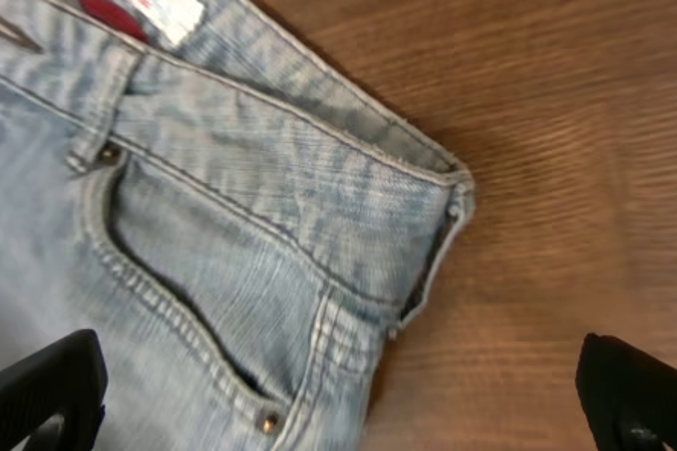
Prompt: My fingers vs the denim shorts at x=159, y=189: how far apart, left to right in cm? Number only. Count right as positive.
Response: -7

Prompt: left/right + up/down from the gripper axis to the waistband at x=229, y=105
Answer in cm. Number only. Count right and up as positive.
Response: [-4, 2]

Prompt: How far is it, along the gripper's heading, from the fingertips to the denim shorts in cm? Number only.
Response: 9

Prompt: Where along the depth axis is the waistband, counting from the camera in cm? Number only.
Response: 17

